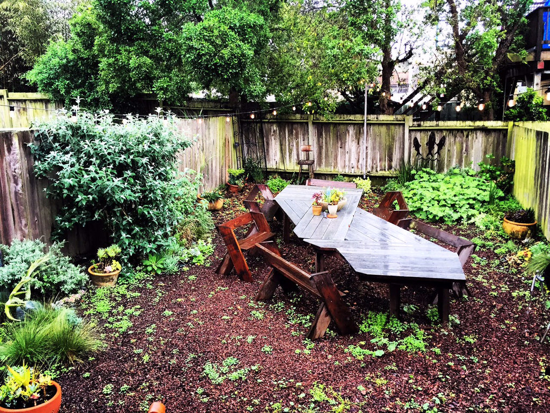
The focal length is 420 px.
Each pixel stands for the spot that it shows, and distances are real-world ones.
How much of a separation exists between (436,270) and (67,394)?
2.98 meters

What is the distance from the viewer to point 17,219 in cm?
441

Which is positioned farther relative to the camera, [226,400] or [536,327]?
[536,327]

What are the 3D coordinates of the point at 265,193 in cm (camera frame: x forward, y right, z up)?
(657, -16, 20)

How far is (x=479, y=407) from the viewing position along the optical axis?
9.23 ft

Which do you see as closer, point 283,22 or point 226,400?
point 226,400

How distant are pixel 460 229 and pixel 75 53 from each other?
883 cm

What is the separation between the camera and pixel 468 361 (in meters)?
3.31

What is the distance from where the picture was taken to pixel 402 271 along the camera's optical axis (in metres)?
3.44

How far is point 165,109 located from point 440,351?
27.6 feet

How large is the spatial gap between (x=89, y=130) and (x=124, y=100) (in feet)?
19.7

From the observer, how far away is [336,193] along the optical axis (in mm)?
5137

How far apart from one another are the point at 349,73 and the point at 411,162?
2.37 m

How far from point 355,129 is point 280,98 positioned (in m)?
1.85

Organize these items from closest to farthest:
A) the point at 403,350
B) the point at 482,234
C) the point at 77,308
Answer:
the point at 403,350 → the point at 77,308 → the point at 482,234

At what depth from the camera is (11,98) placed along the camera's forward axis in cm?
1046

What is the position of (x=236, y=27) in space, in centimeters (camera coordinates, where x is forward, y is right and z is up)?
(794, -74, 339)

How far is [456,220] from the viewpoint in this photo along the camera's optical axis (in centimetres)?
710

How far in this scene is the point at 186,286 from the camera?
4.86 meters

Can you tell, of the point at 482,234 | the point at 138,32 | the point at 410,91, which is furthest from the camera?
the point at 410,91

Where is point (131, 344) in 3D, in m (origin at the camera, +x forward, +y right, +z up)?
(3.63, -1.24, -1.20)

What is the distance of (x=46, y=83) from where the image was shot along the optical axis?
33.8ft

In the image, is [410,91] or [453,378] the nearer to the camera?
[453,378]
